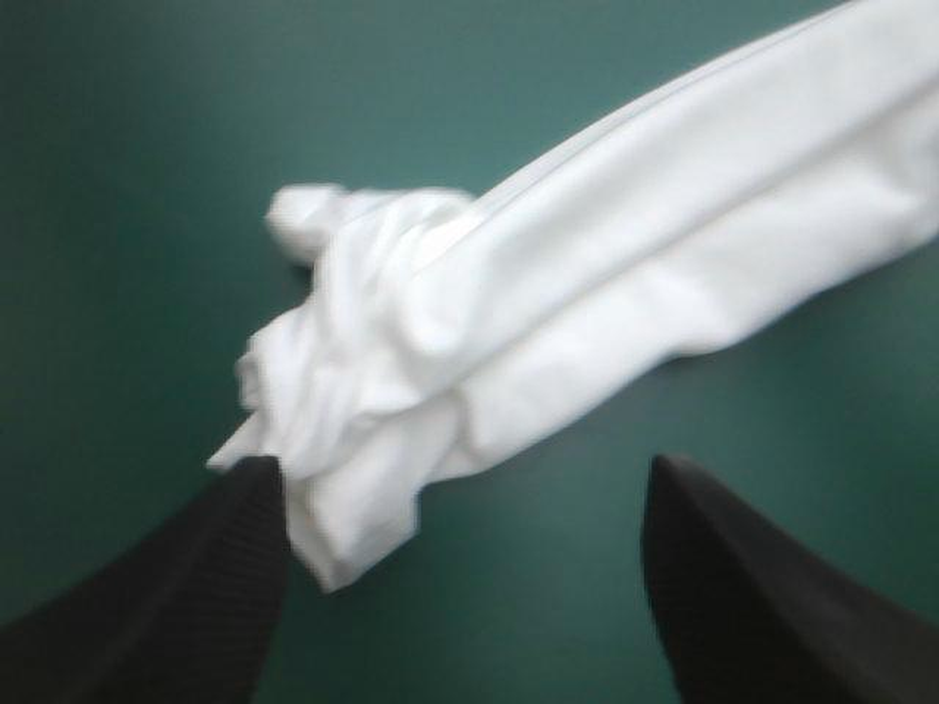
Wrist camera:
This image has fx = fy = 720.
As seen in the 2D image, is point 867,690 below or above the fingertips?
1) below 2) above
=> 1) below
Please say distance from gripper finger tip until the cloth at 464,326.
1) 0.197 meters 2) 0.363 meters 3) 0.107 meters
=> 1) 0.197 meters
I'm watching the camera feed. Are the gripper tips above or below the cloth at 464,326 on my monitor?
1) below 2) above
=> 1) below
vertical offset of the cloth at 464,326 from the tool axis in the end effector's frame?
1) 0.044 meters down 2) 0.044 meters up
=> 1) 0.044 meters down
